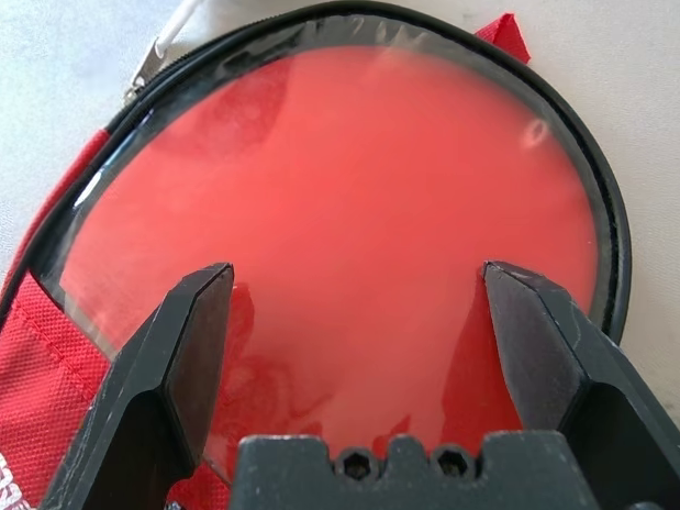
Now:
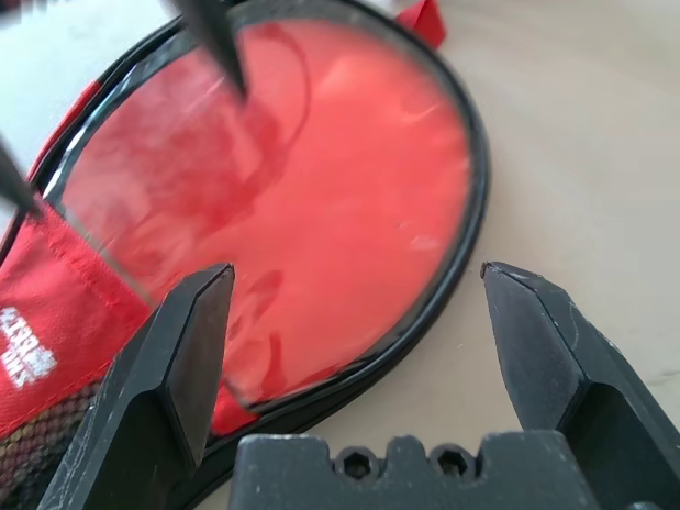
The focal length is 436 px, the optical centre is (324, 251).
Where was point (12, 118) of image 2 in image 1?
[9, 170]
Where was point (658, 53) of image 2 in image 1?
out of view
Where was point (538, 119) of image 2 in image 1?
[664, 149]
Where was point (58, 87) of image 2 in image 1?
[63, 131]
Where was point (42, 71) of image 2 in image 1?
[44, 114]
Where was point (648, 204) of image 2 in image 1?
out of view
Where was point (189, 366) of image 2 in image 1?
on the gripper
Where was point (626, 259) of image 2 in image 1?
out of view
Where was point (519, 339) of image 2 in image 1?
on the gripper
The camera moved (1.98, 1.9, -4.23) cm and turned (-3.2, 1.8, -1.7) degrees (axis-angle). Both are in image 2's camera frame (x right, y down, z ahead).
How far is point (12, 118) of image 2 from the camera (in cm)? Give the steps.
Match in image 1: (9, 170)
Lens distortion: small
Without the rotation = (9, 170) rotated by (3.2, -1.8, 1.7) degrees = (-14, 132)
Disparity in x = -14 - 12 = -26 px
Pixels from centre = -14 - 324 = -338 px
Depth = (focal length * move right - pixels from centre * move ahead) / disparity = (436 * 1.98 - (-338) * (-4.23)) / (-26) = (863.28 - 1429.74) / (-26) = -566.46 / (-26) = 21.8 cm
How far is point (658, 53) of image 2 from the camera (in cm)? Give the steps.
Match in image 1: out of view, so can't triangulate
Estimated depth ~ 20.4 cm
